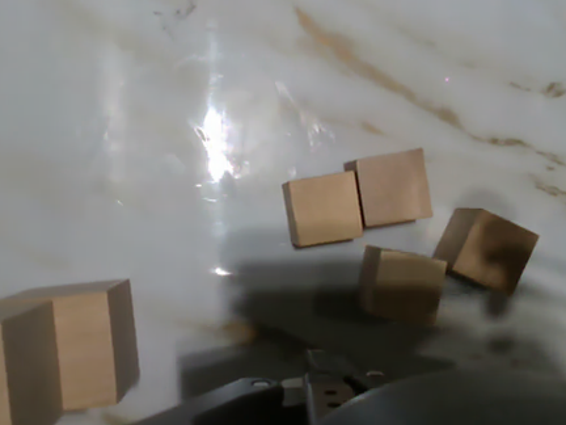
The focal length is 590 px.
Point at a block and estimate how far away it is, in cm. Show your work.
Position in the image: (486, 245)
Edges: (445, 231), (524, 266)
Size in the image = √((524 − 445)² + (266 − 231)²) = 86 px
Actual size ≈ 3.8 cm
Distance = focal length × actual size / size in the image = 590 × 3.8 / 86 = 26.1 cm
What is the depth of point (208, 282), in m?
0.293
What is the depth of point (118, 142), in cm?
29.2
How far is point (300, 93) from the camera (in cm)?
29.0
